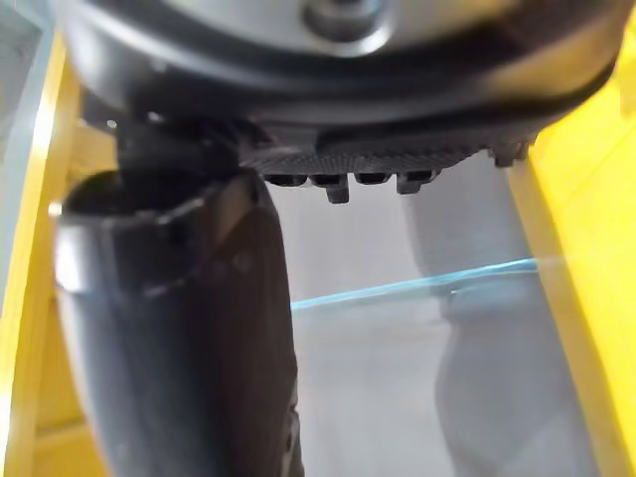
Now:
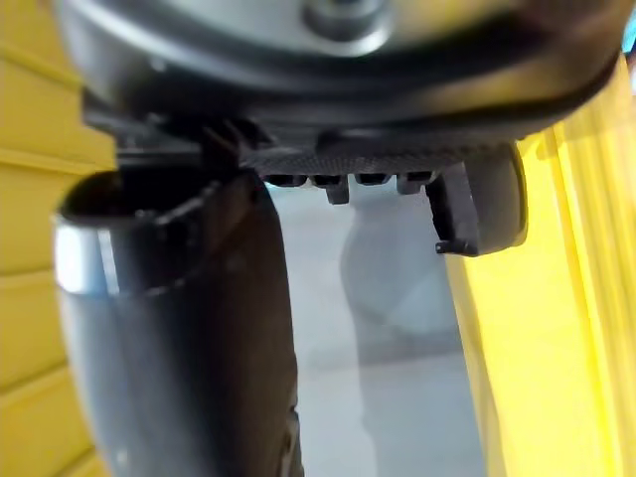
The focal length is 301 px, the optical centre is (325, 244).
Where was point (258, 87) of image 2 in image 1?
on the gripper
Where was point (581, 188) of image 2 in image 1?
out of view
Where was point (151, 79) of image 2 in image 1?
on the gripper
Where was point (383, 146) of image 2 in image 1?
on the gripper
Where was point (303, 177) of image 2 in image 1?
on the gripper
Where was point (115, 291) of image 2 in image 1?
moved
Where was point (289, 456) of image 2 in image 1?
on the gripper
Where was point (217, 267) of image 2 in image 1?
on the gripper
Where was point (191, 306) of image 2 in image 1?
on the gripper
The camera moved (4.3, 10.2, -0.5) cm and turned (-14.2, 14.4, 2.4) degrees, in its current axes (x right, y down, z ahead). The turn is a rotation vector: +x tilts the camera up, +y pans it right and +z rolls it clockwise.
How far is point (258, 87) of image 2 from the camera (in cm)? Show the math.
Match in image 1: it moves with the camera, so can't triangulate
Depth ~ 4.6 cm
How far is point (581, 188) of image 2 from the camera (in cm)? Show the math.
Match in image 1: out of view, so can't triangulate
Depth ~ 16.0 cm
